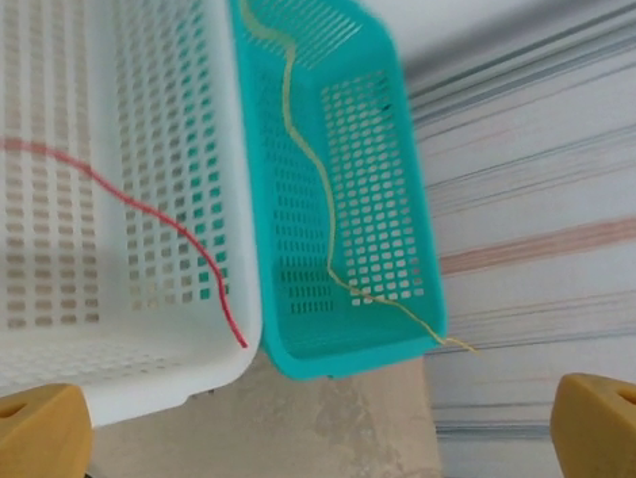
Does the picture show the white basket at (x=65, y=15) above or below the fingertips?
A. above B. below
A
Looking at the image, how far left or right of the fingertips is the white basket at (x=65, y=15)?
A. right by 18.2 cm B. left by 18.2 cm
B
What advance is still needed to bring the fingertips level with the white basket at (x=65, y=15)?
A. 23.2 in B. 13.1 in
B
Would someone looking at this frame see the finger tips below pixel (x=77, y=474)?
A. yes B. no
B
